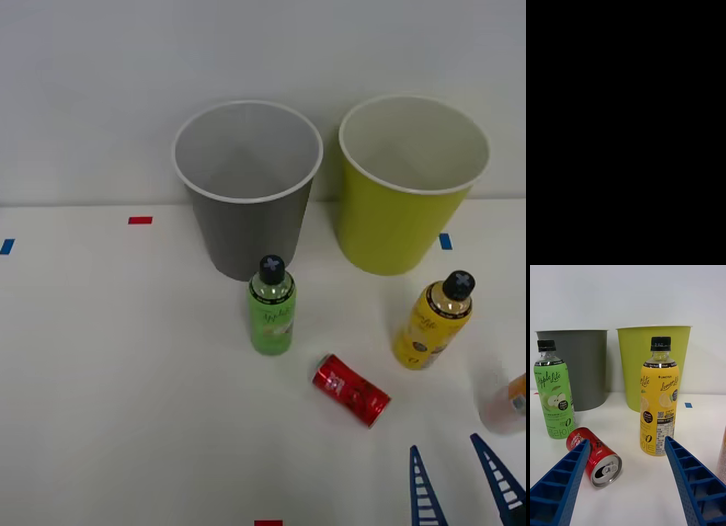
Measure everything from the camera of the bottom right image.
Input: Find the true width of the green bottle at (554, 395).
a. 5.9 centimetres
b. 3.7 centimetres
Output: a.
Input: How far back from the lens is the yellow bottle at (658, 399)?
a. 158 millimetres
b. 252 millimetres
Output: b.
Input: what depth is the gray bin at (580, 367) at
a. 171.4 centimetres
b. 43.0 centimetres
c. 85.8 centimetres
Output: b.
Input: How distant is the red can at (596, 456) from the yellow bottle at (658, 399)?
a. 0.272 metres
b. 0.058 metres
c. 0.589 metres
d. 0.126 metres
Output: d.
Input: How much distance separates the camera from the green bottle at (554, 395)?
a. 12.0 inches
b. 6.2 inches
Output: a.
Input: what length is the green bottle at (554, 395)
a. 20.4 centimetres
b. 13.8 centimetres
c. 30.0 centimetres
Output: a.
